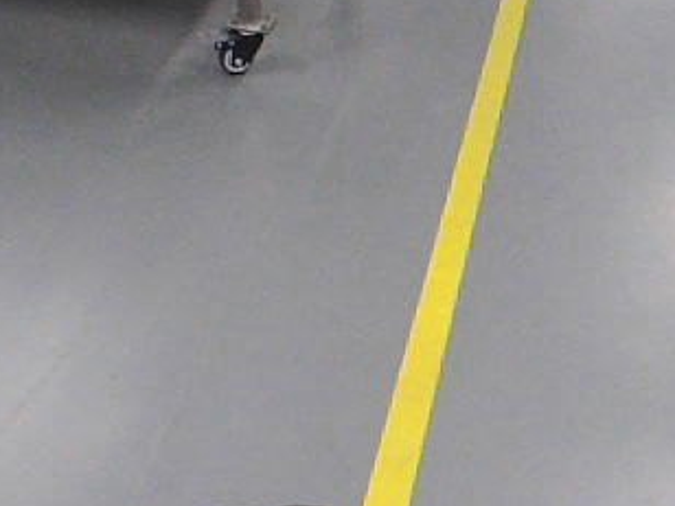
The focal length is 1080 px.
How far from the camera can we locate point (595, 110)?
2.096m

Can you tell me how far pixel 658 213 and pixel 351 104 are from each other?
0.606m

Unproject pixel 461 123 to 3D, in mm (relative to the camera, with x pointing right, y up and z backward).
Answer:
(228, 239, -2055)

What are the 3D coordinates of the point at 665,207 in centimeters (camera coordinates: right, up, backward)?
(54.1, 7.4, -185.7)

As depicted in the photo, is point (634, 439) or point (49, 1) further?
point (49, 1)

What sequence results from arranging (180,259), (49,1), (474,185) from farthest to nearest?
(49,1) > (474,185) > (180,259)

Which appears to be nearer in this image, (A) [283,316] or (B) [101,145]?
(A) [283,316]

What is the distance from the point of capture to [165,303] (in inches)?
64.58

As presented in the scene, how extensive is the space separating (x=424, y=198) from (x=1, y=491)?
871mm

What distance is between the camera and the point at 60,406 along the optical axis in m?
1.464

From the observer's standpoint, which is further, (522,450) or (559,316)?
(559,316)

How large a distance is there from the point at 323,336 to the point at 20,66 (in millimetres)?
1010

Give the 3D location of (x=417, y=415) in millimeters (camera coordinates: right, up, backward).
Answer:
(109, -221, -1473)

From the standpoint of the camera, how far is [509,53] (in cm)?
226.6

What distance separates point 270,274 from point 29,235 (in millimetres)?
414

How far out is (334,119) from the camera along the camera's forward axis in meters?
2.062

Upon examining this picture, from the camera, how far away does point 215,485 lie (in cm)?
136.3

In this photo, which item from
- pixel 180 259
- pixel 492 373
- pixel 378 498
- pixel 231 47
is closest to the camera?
pixel 378 498

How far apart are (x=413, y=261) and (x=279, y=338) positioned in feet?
0.905

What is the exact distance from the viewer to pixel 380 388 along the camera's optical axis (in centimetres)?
150.7

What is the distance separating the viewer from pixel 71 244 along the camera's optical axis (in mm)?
1752

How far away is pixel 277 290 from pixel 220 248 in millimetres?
141

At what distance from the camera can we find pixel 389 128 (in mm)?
2044
